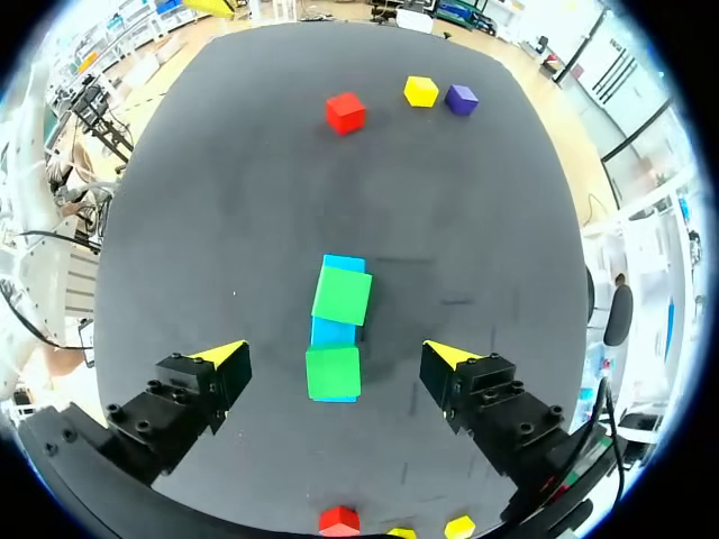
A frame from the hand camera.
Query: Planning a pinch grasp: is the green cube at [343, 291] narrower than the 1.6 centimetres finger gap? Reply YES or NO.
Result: NO.
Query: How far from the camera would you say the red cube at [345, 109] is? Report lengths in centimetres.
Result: 19.7 centimetres.
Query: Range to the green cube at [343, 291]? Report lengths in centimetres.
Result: 13.4 centimetres.
